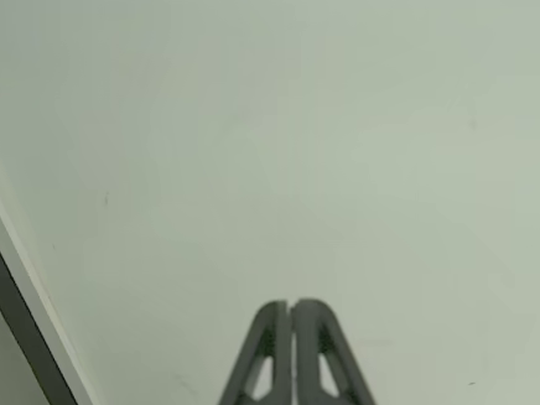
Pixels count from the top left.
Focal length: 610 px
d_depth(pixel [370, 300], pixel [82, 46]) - 10cm
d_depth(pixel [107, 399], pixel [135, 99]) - 20cm
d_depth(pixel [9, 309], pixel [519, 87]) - 18cm
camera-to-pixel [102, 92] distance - 65cm
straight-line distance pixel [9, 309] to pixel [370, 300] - 47cm
